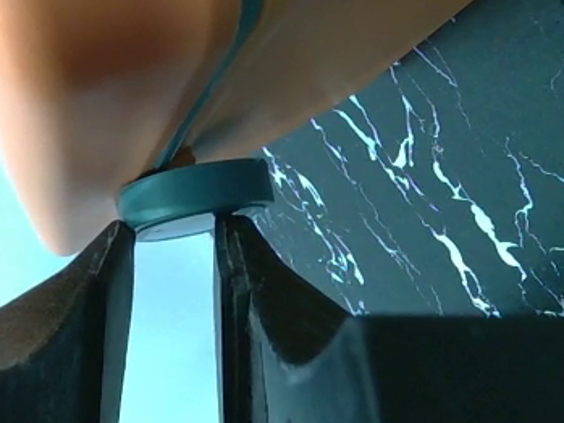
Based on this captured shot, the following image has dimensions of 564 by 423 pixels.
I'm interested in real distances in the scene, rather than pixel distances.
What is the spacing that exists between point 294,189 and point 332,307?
28.7cm

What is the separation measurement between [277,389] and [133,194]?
0.09m

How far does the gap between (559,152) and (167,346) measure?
52.3 centimetres

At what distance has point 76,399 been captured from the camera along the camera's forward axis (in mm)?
78

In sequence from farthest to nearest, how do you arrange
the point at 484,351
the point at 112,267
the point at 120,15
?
1. the point at 112,267
2. the point at 120,15
3. the point at 484,351

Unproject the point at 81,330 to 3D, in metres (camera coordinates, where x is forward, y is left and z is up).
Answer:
(0.083, 0.027, -0.016)

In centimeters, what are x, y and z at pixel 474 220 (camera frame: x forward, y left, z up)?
(25.9, -7.4, -0.3)

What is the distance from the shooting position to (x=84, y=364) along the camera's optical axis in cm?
8.4

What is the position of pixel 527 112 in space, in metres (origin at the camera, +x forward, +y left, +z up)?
(0.209, -0.078, 0.032)

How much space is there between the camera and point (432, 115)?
248 millimetres

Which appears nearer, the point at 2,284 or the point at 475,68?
the point at 475,68

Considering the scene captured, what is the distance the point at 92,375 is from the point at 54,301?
0.039ft

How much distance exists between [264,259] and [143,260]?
56.6 centimetres

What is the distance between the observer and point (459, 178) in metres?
0.25

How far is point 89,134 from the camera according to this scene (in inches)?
4.22

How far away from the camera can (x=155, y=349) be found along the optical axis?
65.7cm

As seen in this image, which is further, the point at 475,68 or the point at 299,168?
the point at 299,168

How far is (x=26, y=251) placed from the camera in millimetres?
627

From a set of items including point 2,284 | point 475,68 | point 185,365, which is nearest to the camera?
point 475,68

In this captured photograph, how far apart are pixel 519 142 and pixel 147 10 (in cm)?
16.6

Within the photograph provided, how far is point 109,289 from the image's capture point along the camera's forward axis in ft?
0.34

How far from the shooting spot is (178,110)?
4.58 inches
